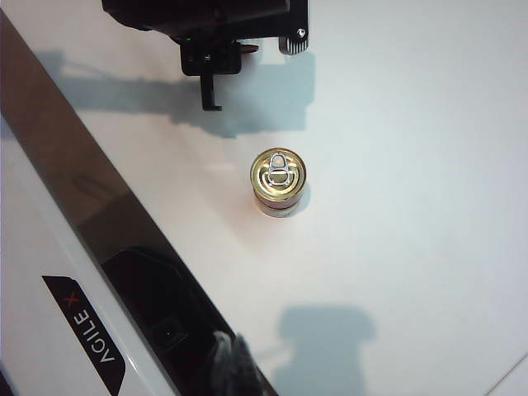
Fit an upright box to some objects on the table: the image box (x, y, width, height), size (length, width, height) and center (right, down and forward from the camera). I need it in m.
1. gold tin can: [250, 148, 56, 69], [0.055, 0.051, 0.072], [0.013, -0.011, 0.391] m

